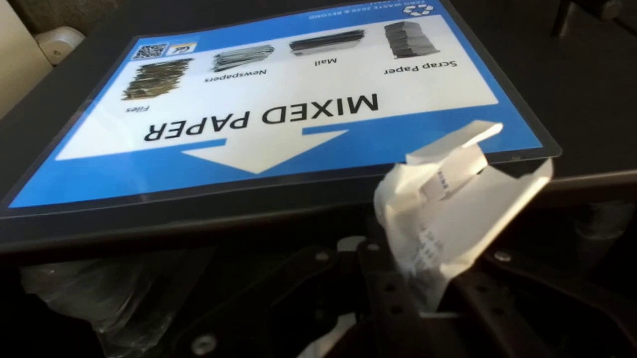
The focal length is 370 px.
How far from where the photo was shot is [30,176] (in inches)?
8.93

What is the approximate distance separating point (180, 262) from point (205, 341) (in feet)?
0.941

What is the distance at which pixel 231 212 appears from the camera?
0.599ft

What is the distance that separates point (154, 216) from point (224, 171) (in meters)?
0.043

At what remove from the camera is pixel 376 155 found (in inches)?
7.66

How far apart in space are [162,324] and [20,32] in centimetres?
74.5

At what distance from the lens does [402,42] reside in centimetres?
28.1

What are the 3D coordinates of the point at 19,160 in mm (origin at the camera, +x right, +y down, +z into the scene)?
(-199, -14, 243)

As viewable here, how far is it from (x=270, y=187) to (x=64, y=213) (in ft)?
0.376

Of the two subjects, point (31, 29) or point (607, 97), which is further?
point (31, 29)

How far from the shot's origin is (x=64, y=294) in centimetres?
25.5

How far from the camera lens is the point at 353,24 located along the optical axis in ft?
1.043

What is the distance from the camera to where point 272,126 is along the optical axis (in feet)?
0.746

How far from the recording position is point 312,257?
118mm

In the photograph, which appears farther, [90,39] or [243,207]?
[90,39]

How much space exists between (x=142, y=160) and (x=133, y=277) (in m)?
0.126

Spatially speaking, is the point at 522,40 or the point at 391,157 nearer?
the point at 391,157

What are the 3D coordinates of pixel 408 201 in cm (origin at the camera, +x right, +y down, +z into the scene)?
(3.3, 0.8, 13.7)

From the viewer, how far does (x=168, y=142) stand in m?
0.231

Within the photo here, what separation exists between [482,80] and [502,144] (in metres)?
0.063

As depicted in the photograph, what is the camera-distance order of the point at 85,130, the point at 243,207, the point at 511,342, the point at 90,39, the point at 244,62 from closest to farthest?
the point at 511,342 < the point at 243,207 < the point at 85,130 < the point at 244,62 < the point at 90,39

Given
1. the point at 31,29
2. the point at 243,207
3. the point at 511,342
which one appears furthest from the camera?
the point at 31,29

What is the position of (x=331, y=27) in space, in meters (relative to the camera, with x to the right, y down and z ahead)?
(0.010, -0.134, 0.319)
